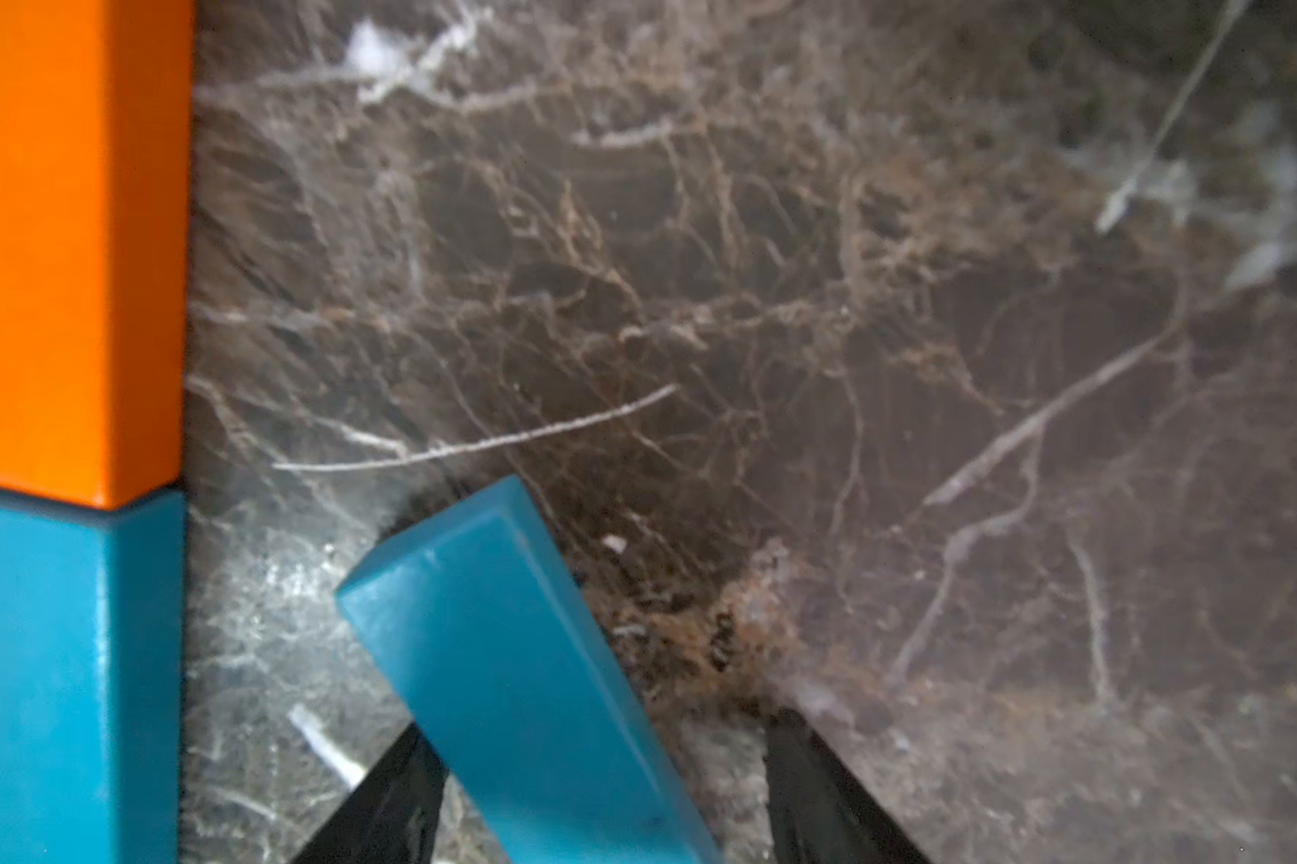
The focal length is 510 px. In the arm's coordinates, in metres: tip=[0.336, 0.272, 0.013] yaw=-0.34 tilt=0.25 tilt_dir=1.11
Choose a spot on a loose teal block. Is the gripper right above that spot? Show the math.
Loose teal block: at (510, 670)
Going straight down, the gripper lands at: (606, 739)
Error right in the picture: about -0.015 m
Error up in the picture: about 0.024 m
Picture right, in the arm's axes = (cos(yaw), sin(yaw)) = (cos(-0.34), sin(-0.34)) = (0.943, -0.333)
Picture up, in the arm's axes = (-sin(yaw), cos(yaw)) = (0.333, 0.943)
Move = error right * picture right + error up * picture up = -0.015 * (0.943, -0.333) + 0.024 * (0.333, 0.943) = (-0.006, 0.028) m
Goal = tip + move = (0.336, 0.272) + (-0.006, 0.028) = (0.330, 0.300) m
Length of the move = sqrt((-0.006)^2 + 0.028^2) = 0.029 m
Lined up (within 0.02 m)? 0.029 >= 0.02, so no
